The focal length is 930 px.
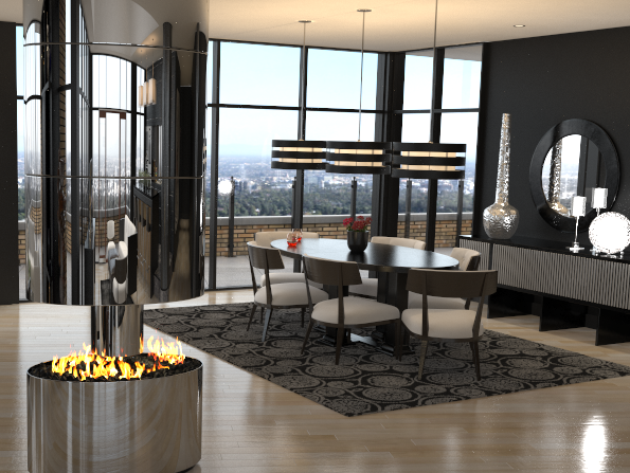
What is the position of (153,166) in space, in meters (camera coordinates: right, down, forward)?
(-0.75, -0.32, 4.28)

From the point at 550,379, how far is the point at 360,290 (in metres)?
2.04

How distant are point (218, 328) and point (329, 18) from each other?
2886mm

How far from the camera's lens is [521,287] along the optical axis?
29.0 feet

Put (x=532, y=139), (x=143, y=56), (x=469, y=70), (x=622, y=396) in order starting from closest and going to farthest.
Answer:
1. (x=143, y=56)
2. (x=622, y=396)
3. (x=532, y=139)
4. (x=469, y=70)

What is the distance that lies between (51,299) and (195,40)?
1388mm

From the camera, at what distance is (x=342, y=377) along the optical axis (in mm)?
6633

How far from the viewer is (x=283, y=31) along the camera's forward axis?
30.5 feet

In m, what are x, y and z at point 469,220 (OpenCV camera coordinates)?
(1.66, -0.17, 10.28)

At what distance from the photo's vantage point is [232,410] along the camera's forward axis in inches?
227

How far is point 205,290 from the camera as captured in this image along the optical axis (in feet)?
33.6

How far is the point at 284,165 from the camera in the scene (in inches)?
330

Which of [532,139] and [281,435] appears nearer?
[281,435]

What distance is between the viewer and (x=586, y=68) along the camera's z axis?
895 cm

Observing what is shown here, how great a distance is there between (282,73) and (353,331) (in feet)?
11.8

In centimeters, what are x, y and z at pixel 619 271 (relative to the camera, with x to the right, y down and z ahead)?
(249, 29, 792)

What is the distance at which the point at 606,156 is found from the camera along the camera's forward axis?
8.74 meters

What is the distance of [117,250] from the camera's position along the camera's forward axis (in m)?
4.24

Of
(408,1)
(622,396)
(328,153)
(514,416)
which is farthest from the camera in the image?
(328,153)

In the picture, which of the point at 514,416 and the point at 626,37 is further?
the point at 626,37

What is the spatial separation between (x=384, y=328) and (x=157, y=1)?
4.34 meters

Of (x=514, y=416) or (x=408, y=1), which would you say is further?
(x=408, y=1)

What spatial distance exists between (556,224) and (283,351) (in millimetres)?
3336
